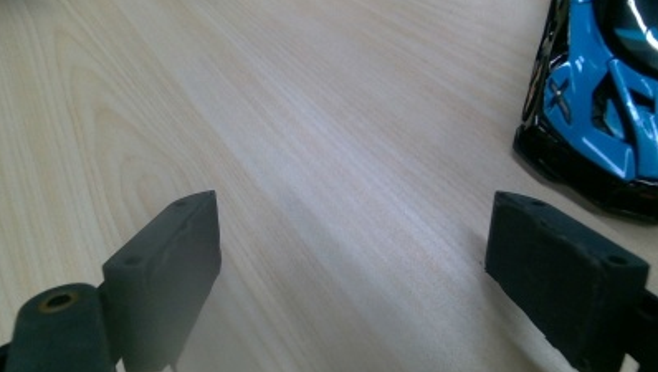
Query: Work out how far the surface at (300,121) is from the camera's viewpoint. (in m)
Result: 0.147 m.
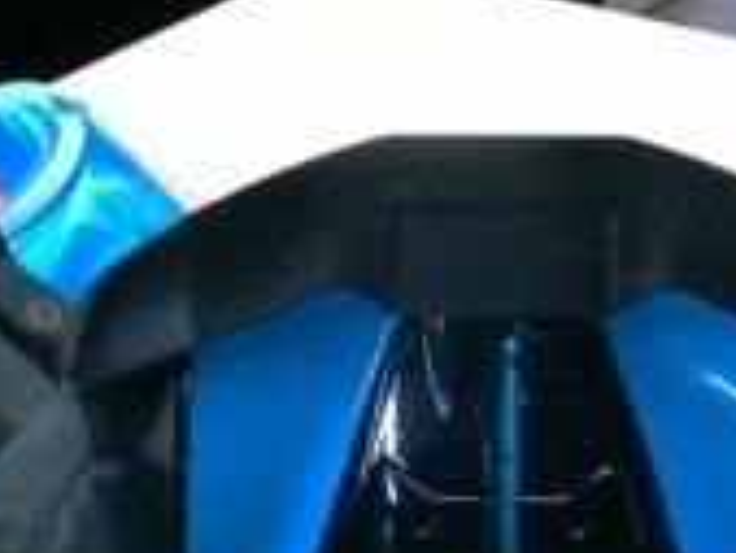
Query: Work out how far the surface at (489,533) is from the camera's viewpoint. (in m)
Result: 0.073 m.
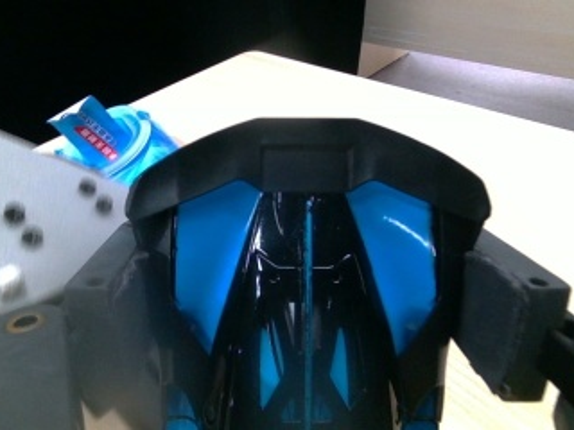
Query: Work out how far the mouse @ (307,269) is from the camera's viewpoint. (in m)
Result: 0.076 m.
